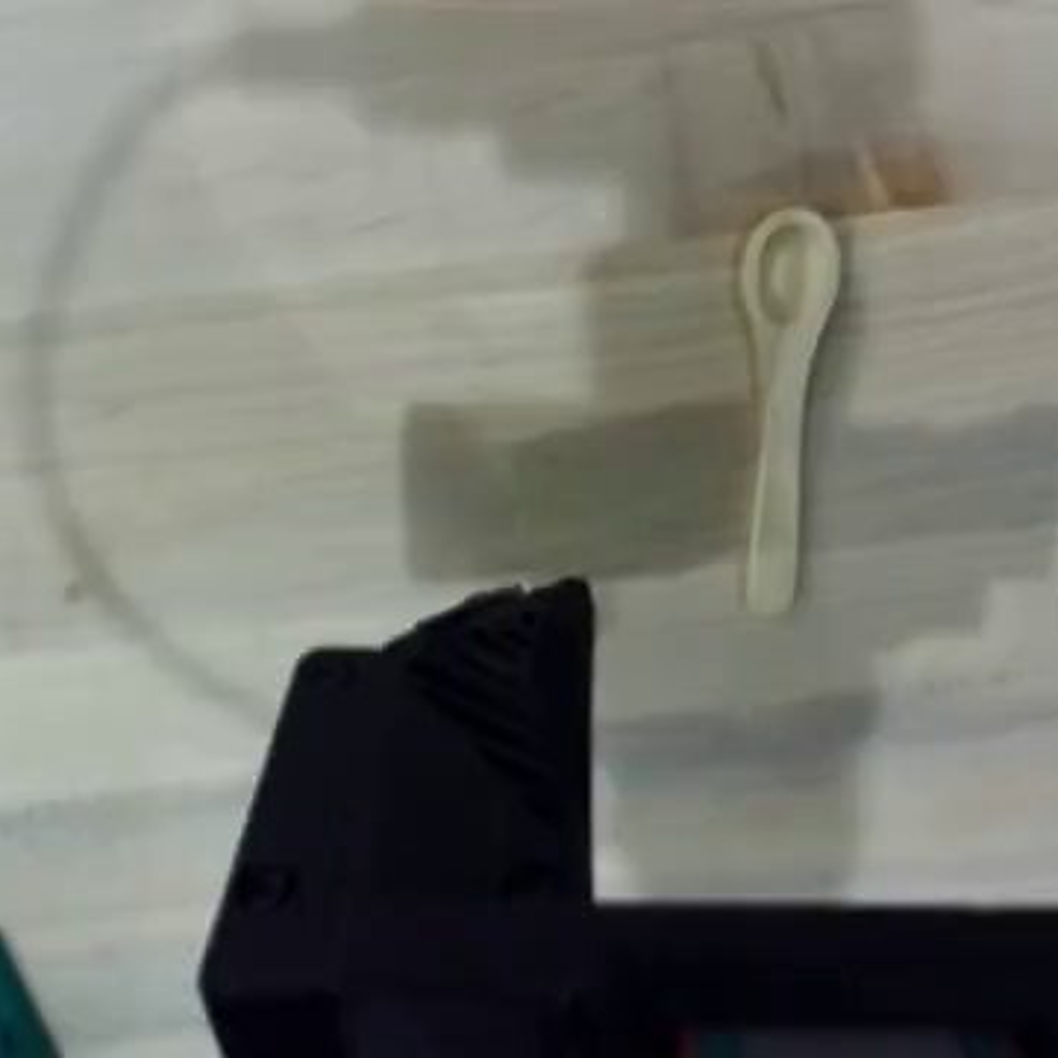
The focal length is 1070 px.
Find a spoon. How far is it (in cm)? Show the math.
Position in the image: (783, 398)
Endpoints: (790, 207), (790, 609)
Span in the image = 609 − 207 = 402 px
Physical span ≈ 11.2 cm
Distance from the camera = focal length × physical span / span in the image = 1070 × 11.2 / 402 = 29.8 cm
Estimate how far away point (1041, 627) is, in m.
0.320
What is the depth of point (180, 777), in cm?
32.2
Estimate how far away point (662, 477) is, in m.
0.300
